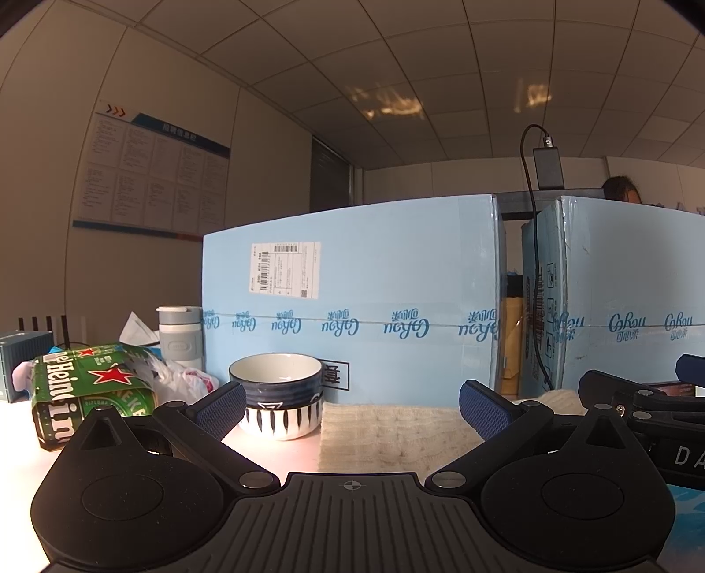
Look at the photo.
(1) Find the distance between the worktop at pixel (273, 454) and the camera. Round it.
Solution: about 12 inches
(2) Camera-to-spot at (266, 213) range? Round it.
Solution: about 102 inches
(3) At what distance from the camera does the grey-lidded tumbler at pixel (179, 337) appear? Round it.
Solution: about 19 inches
(4) What's the distance from my viewpoint to the green beer box at pixel (88, 388)? Round it.
Solution: about 11 inches
(5) I need to know: is the striped bowl at pixel (276, 394) over 20 inches from the camera? Reply YES or NO.
Solution: NO
